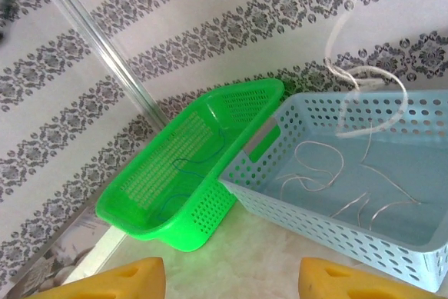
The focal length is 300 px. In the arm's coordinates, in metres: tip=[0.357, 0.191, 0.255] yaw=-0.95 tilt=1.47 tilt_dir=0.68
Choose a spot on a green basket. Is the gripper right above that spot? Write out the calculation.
Green basket: pixel (184, 224)
Where the gripper would land: below the picture
Error right in the picture ≈ -0.166 m
Error up in the picture ≈ 0.250 m
Picture right, in the arm's axes = (cos(yaw), sin(yaw)) = (cos(-0.95), sin(-0.95)) = (0.582, -0.813)
Picture up, in the arm's axes = (-sin(yaw), cos(yaw)) = (0.813, 0.582)
Move = error right × picture right + error up × picture up = -0.166 × (0.582, -0.813) + 0.250 × (0.813, 0.582) = (0.107, 0.280) m
Target = tip + move = (0.357, 0.191) + (0.107, 0.280) = (0.464, 0.471) m
Length of the move = √(0.107² + 0.280²) = 0.300 m
Lined up (within 0.02 m)? 0.300 ≥ 0.02, so no
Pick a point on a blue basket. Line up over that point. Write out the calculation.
Blue basket: pixel (346, 231)
Where the gripper would land: below the picture
Error right in the picture ≈ 0.032 m
Error up in the picture ≈ 0.146 m
Picture right, in the arm's axes = (cos(yaw), sin(yaw)) = (cos(-0.95), sin(-0.95)) = (0.582, -0.813)
Picture up, in the arm's axes = (-sin(yaw), cos(yaw)) = (0.813, 0.582)
Move = error right × picture right + error up × picture up = 0.032 × (0.582, -0.813) + 0.146 × (0.813, 0.582) = (0.137, 0.059) m
Target = tip + move = (0.357, 0.191) + (0.137, 0.059) = (0.494, 0.250) m
Length of the move = √(0.137² + 0.059²) = 0.149 m
Lined up before the move (within 0.02 m)? 0.149 ≥ 0.02, so no
